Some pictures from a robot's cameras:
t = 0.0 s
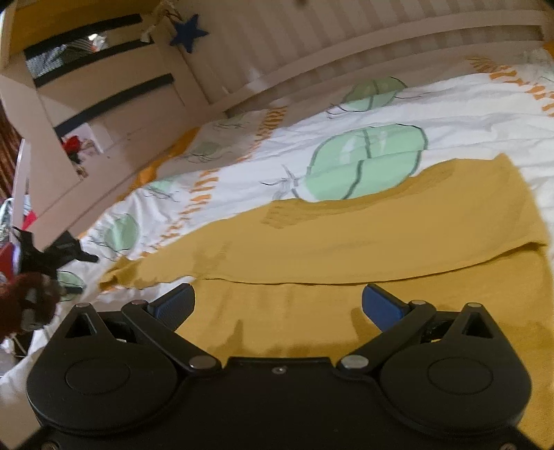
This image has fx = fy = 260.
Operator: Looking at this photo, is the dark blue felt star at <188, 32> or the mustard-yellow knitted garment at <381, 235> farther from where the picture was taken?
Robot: The dark blue felt star.
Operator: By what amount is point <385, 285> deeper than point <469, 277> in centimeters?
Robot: 4.3 cm.
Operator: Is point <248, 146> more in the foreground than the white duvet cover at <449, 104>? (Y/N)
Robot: N.
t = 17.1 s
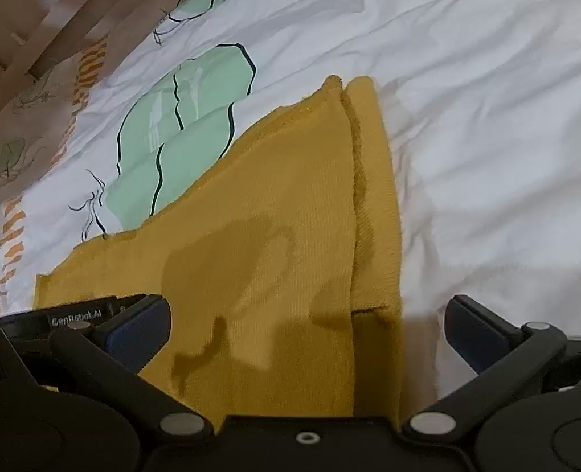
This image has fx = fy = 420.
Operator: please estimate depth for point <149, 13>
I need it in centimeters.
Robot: 83.8 cm.
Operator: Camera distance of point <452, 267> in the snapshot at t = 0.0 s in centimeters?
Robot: 16.7 cm.
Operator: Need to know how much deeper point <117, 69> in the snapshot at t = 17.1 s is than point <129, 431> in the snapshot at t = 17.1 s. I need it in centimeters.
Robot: 73.6 cm.
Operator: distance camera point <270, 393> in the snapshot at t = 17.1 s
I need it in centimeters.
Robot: 17.5 cm.
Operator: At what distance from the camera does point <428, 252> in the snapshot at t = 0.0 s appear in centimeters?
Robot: 19.2 cm.
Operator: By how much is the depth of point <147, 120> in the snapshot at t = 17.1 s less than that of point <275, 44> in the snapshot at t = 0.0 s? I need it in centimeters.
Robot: 56.3 cm.
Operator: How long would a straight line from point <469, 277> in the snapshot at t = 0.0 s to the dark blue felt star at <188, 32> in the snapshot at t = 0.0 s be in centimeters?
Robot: 159.3 cm.
